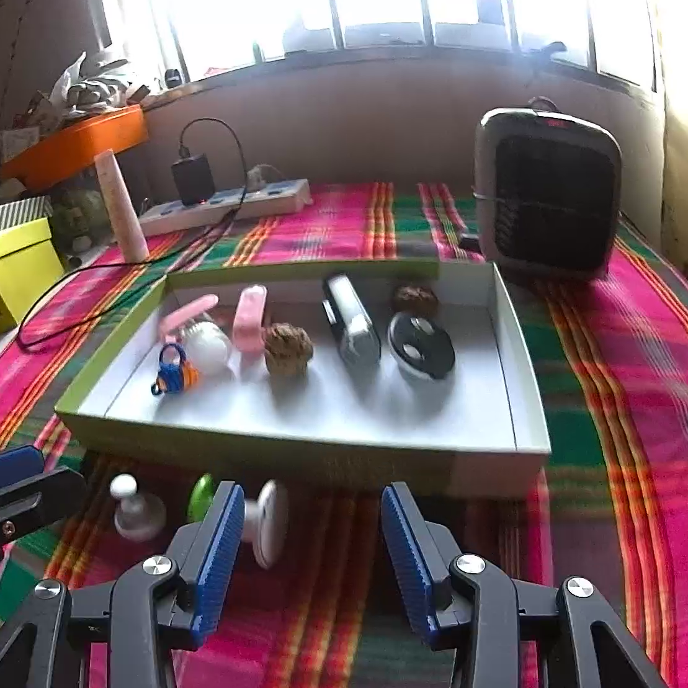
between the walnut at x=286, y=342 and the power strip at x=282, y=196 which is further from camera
The power strip

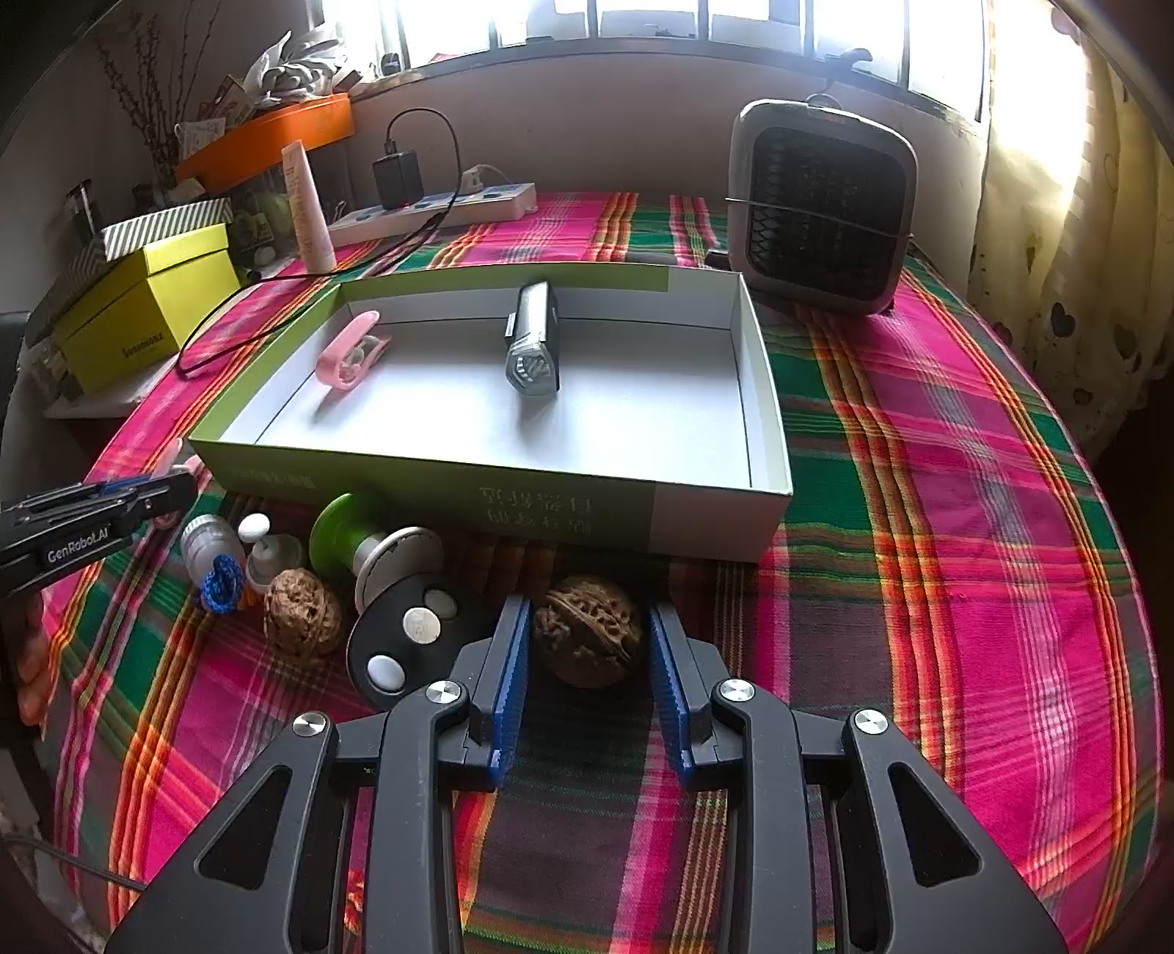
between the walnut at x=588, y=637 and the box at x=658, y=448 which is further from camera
The box

